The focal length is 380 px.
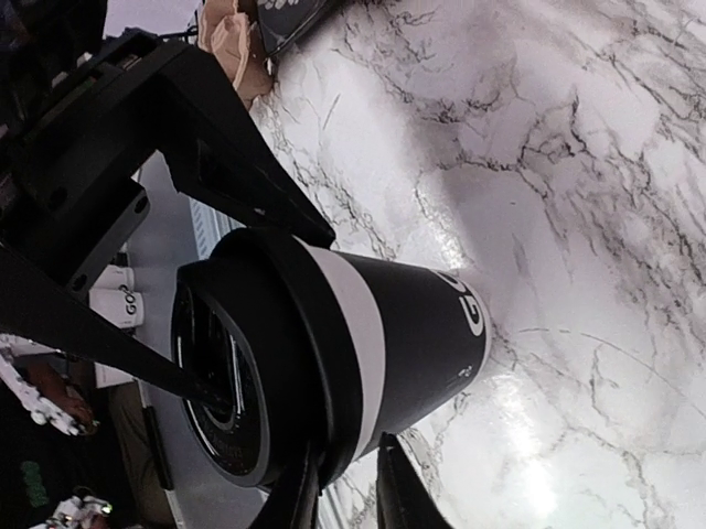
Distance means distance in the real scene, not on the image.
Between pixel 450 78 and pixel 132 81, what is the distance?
6.34 inches

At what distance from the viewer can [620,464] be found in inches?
4.63

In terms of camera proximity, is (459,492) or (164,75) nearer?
(164,75)

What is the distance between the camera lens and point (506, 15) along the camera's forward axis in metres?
0.159

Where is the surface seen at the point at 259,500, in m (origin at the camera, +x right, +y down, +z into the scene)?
(-0.085, 0.243, 0.328)

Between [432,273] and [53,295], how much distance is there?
137mm

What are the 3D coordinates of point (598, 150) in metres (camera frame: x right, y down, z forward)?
(0.109, -0.048, 0.133)

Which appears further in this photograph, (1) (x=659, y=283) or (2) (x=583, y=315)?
(2) (x=583, y=315)

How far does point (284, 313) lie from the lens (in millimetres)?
89

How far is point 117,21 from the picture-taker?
49.3 centimetres

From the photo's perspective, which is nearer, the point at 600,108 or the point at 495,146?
the point at 600,108

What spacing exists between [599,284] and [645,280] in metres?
0.021

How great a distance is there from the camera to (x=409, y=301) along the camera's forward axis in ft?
0.391

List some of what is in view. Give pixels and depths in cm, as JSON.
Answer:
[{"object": "cup", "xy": [425, 331], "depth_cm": 11.8}]

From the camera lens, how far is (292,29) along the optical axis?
0.271 m

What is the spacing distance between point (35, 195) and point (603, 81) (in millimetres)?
213

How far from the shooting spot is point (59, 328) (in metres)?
0.074

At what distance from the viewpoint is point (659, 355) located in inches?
4.43
